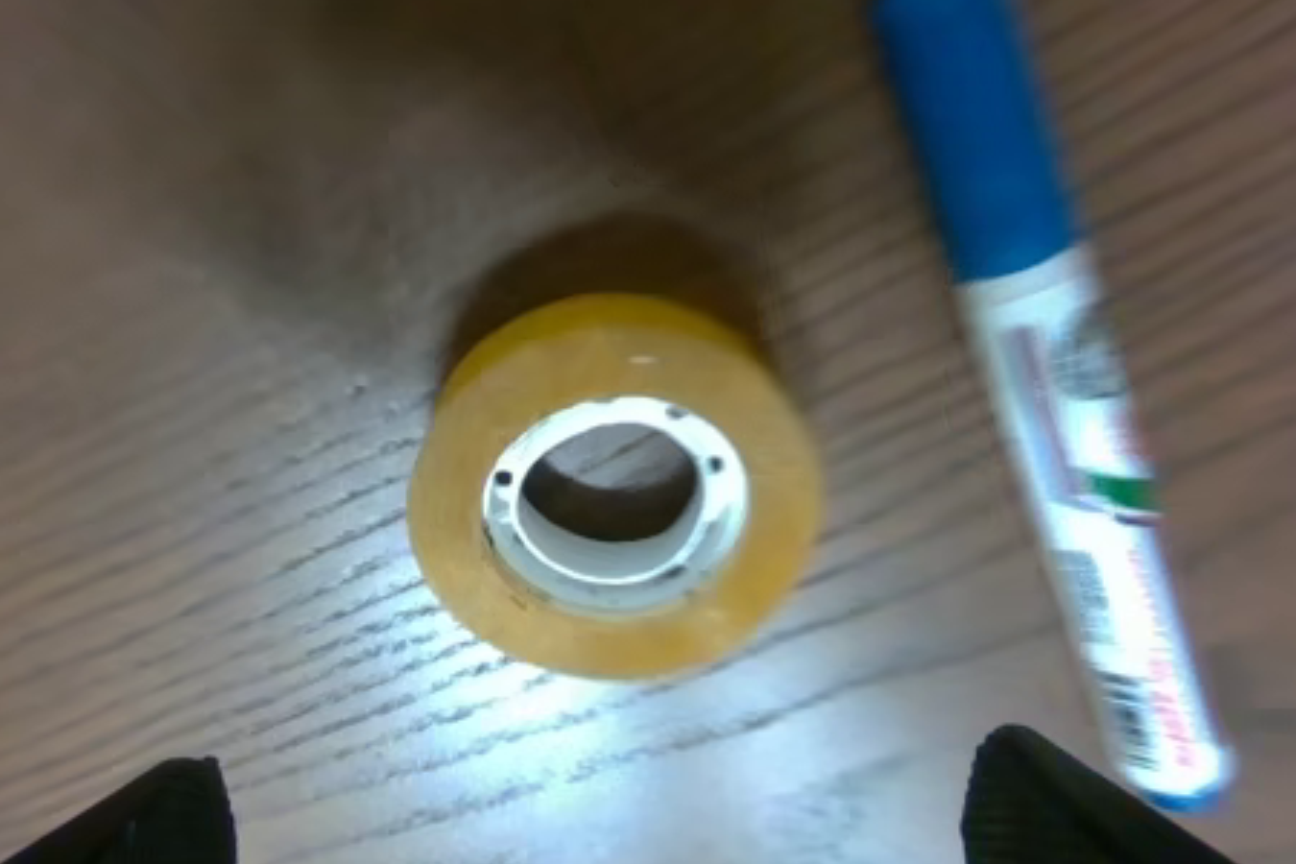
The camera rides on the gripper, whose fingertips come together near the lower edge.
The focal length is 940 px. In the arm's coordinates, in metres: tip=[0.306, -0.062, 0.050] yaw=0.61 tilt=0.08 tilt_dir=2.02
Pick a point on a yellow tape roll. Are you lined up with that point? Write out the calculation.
Yellow tape roll: pixel (603, 609)
Spot straight below the gripper: (561, 622)
Error right in the image ≈ 0.006 m
Error up in the image ≈ 0.001 m
Image right, in the arm's axes = (cos(yaw), sin(yaw)) = (cos(0.61), sin(0.61)) = (0.820, 0.573)
Image up, in the arm's axes = (-sin(yaw), cos(yaw)) = (-0.573, 0.820)
Move = error right * image right + error up * image up = 0.006 * (0.820, 0.573) + 0.001 * (-0.573, 0.820) = (0.004, 0.004) m
Target = tip + move = (0.306, -0.062) + (0.004, 0.004) = (0.310, -0.058) m
Length of the move = sqrt(0.004^2 + 0.004^2) = 0.006 m
Lined up (within 0.02 m)? 0.006 < 0.02, so yes
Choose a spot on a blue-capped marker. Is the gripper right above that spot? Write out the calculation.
Blue-capped marker: pixel (980, 131)
Spot straight below the gripper: (561, 622)
Error right in the image ≈ 0.051 m
Error up in the image ≈ 0.067 m
Image right, in the arm's axes = (cos(yaw), sin(yaw)) = (cos(0.61), sin(0.61)) = (0.820, 0.573)
Image up, in the arm's axes = (-sin(yaw), cos(yaw)) = (-0.573, 0.820)
Move = error right * image right + error up * image up = 0.051 * (0.820, 0.573) + 0.067 * (-0.573, 0.820) = (0.003, 0.084) m
Target = tip + move = (0.306, -0.062) + (0.003, 0.084) = (0.309, 0.022) m
Length of the move = sqrt(0.003^2 + 0.084^2) = 0.084 m
Lined up (within 0.02 m)? 0.084 >= 0.02, so no
